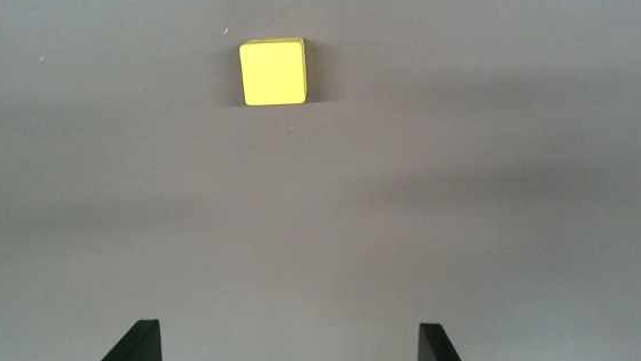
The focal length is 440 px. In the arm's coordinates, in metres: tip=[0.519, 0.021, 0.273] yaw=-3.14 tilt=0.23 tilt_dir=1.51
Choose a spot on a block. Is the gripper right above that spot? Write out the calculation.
Block: at (275, 74)
Spot straight below the gripper: (312, 137)
Gap right in the image: about -0.028 m
Gap up in the image: about 0.066 m
Image right, in the arm's axes = (cos(yaw), sin(yaw)) = (cos(-3.14), sin(-3.14)) = (-1.000, -0.002)
Image up, in the arm's axes = (-sin(yaw), cos(yaw)) = (0.002, -1.000)
Move = gap right * image right + gap up * image up = -0.028 * (-1.000, -0.002) + 0.066 * (0.002, -1.000) = (0.028, -0.066) m
New position = tip + move = (0.519, 0.021) + (0.028, -0.066) = (0.547, -0.045) m
Length of the move = sqrt(0.028^2 + (-0.066)^2) = 0.072 m
Lined up (within 0.02 m)? 0.072 >= 0.02, so no
